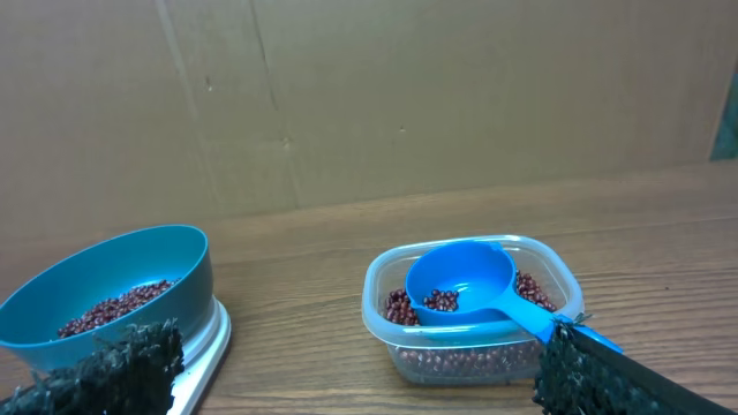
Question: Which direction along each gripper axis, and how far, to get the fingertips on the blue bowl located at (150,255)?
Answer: Left by 23.5 cm, then down by 14.5 cm, then forward by 27.1 cm

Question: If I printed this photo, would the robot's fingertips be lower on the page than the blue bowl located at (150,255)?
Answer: Yes

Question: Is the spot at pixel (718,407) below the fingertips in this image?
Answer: Yes

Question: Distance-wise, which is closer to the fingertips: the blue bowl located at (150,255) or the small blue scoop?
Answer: The small blue scoop

